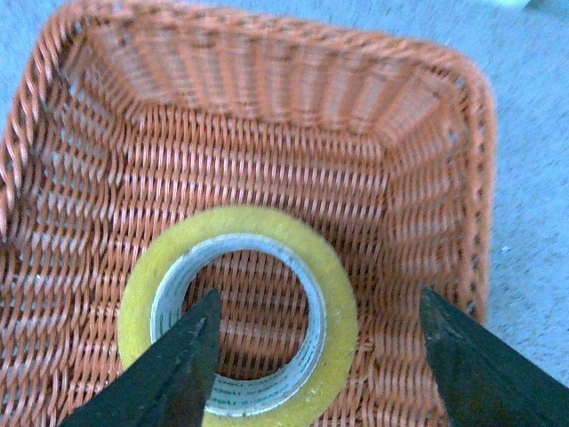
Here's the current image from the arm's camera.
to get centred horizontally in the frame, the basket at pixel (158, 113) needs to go right.
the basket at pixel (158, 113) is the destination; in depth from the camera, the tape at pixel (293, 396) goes farther
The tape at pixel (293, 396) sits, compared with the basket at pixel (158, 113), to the right in the photo.
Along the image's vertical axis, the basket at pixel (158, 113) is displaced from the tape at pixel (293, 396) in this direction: up.
